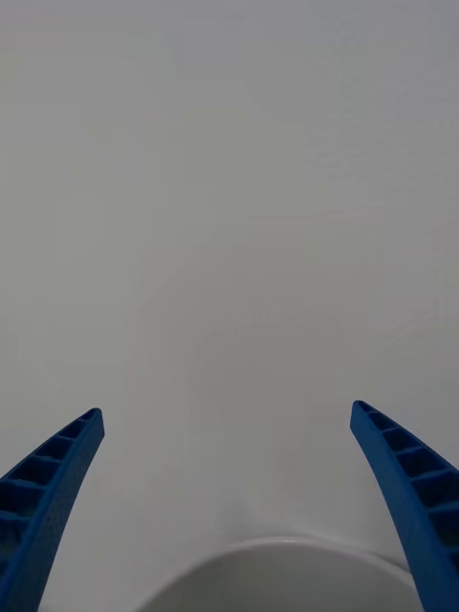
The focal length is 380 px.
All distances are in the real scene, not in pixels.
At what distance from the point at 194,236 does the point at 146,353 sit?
93 millimetres

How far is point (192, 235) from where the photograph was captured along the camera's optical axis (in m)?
0.269

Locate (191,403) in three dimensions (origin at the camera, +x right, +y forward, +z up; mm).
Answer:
(-26, 266, -68)

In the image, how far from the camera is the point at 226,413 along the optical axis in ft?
0.846

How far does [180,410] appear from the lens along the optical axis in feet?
0.883

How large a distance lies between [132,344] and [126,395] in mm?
39

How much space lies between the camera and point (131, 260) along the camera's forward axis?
0.941ft

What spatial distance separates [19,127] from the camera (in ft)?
1.058

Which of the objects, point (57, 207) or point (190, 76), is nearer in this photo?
point (190, 76)

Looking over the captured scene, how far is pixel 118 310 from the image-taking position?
28.8cm

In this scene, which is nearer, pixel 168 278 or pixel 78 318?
pixel 168 278

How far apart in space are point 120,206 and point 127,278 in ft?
0.189

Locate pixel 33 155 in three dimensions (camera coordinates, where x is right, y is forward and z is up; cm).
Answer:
(-16.6, 31.8, 12.9)

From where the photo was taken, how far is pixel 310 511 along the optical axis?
0.238 metres

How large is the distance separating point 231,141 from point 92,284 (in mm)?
152

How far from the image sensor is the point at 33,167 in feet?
1.042

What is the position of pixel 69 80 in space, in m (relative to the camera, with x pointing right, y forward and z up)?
(-0.131, 0.307, 0.187)

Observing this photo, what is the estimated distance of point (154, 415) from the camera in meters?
0.276

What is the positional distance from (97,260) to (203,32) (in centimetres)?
18.6
